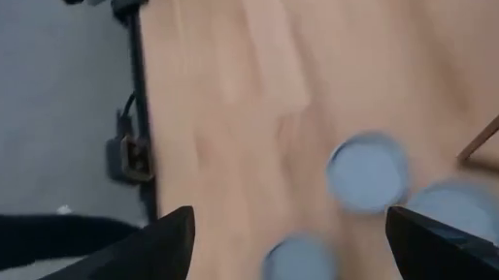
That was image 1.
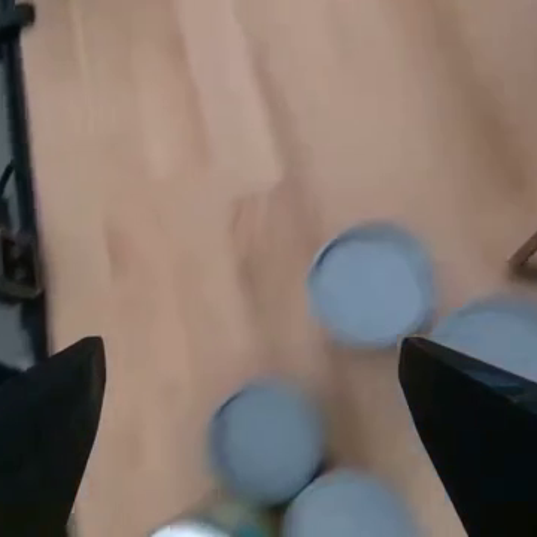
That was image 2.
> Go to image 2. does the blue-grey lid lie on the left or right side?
right
